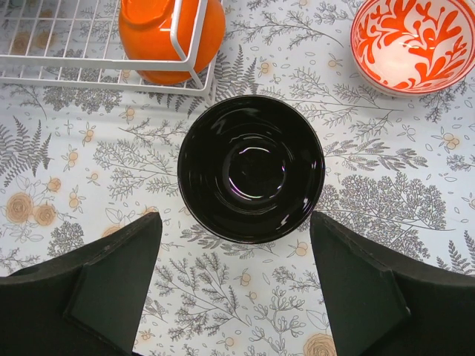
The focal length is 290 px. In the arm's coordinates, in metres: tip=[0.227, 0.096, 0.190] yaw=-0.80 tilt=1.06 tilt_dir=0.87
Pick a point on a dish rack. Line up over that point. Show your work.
Dish rack: at (58, 42)
Where the gripper would land: (255, 224)
Gap right in the picture ≈ -0.287 m
Gap up in the picture ≈ 0.256 m
Picture right, in the arm's axes = (cos(yaw), sin(yaw)) = (cos(-0.80), sin(-0.80)) = (0.697, -0.717)
Picture up, in the arm's axes = (-sin(yaw), cos(yaw)) = (0.717, 0.697)
Move = gap right × picture right + gap up × picture up = -0.287 × (0.697, -0.717) + 0.256 × (0.717, 0.697) = (-0.016, 0.384) m
Goal = tip + move = (0.227, 0.096) + (-0.016, 0.384) = (0.211, 0.480) m
Length of the move = √((-0.016)² + 0.384²) = 0.384 m
Lined up already (within 0.02 m)? 0.384 ≥ 0.02, so no
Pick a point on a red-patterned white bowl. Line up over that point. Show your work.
Red-patterned white bowl: at (413, 46)
Where the gripper would land: (255, 224)
Gap right in the picture ≈ 0.161 m
Gap up in the picture ≈ 0.190 m
Picture right, in the arm's axes = (cos(yaw), sin(yaw)) = (cos(-0.80), sin(-0.80)) = (0.697, -0.717)
Picture up, in the arm's axes = (-sin(yaw), cos(yaw)) = (0.717, 0.697)
Move = gap right × picture right + gap up × picture up = 0.161 × (0.697, -0.717) + 0.190 × (0.717, 0.697) = (0.248, 0.017) m
Goal = tip + move = (0.227, 0.096) + (0.248, 0.017) = (0.475, 0.113) m
Length of the move = √(0.248² + 0.017²) = 0.249 m
Lined up already (within 0.02 m)? 0.249 ≥ 0.02, so no
